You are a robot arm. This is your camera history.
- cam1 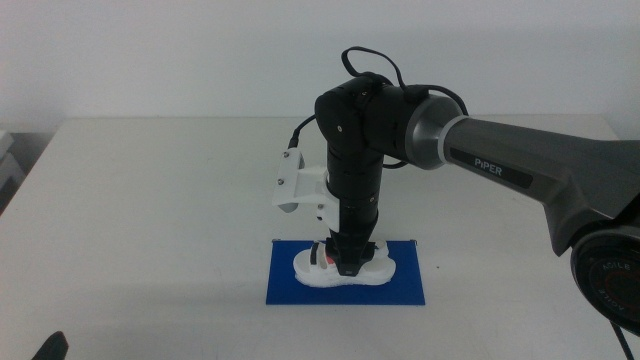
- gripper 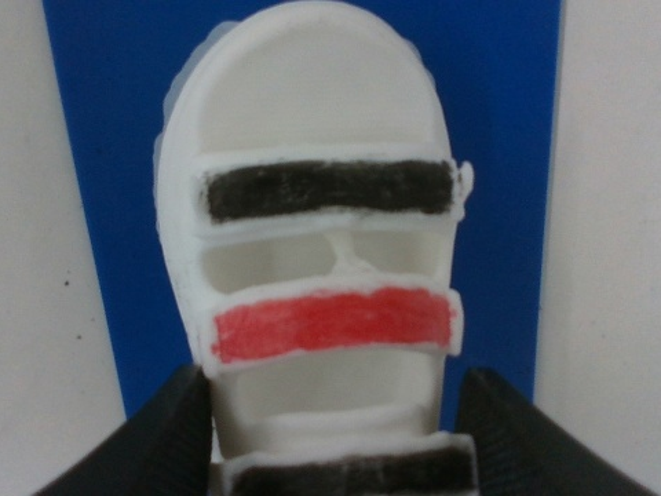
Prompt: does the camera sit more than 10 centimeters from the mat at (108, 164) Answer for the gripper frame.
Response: Yes.

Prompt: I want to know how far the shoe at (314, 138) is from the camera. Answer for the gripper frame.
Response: 10.7 centimeters.

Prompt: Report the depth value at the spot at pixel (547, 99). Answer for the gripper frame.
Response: 14.2 centimeters.

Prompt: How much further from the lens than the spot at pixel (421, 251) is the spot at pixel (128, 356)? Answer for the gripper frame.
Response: 4.8 centimeters.

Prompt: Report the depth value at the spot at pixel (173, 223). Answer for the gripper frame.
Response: 11.0 centimeters.

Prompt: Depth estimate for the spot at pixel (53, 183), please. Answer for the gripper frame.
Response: 14.2 centimeters.

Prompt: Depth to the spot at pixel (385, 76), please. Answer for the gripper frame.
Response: 11.3 centimeters.

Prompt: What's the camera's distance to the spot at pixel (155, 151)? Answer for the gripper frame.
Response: 13.8 centimeters.

